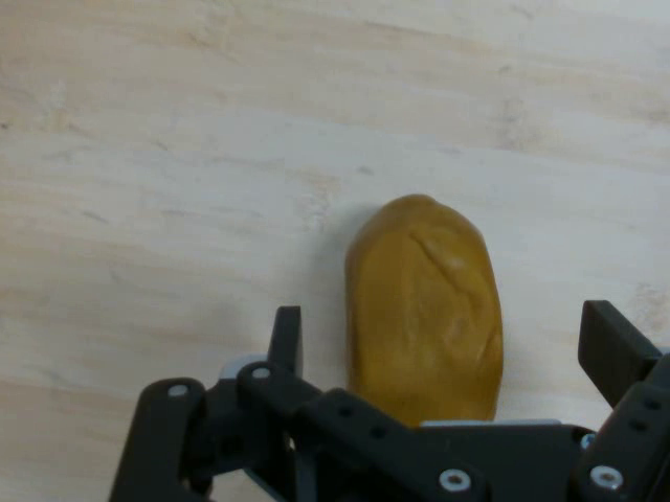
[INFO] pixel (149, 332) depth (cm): 22.7
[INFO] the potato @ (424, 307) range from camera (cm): 19.1
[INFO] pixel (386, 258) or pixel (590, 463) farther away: pixel (386, 258)
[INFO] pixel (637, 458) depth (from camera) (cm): 9.8
